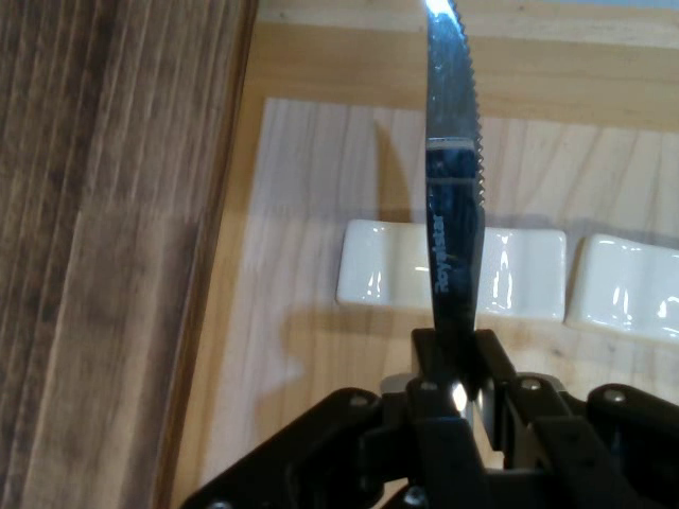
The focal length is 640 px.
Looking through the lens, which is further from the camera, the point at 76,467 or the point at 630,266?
the point at 630,266

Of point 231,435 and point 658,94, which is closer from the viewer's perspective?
point 658,94

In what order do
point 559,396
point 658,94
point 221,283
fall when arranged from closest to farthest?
1. point 559,396
2. point 658,94
3. point 221,283

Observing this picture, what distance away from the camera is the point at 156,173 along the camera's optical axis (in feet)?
0.780

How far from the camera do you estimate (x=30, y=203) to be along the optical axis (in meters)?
0.247

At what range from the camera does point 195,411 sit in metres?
0.337

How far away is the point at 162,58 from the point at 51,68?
4.6cm

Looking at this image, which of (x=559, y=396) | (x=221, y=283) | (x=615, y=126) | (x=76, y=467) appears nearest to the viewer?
(x=559, y=396)

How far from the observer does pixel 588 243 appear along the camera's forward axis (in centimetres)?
29.9

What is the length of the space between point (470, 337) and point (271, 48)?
0.561 feet

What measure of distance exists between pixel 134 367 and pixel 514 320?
178 millimetres

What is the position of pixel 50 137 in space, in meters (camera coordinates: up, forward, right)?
(0.045, 0.248, -0.111)

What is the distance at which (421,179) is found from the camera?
0.331 metres

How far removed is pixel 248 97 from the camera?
350 millimetres

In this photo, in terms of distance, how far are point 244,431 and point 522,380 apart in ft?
0.716

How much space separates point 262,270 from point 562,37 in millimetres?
181

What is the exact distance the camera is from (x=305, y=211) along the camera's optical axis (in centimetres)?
34.0

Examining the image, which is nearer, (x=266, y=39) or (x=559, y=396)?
(x=559, y=396)

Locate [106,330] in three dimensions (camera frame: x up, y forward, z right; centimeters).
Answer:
(-2.8, 23.4, -8.5)

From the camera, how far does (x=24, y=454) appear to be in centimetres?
23.5

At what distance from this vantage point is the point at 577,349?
1.008 feet

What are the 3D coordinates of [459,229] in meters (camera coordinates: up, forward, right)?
(0.007, 0.172, 0.032)

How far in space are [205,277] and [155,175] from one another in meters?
0.042
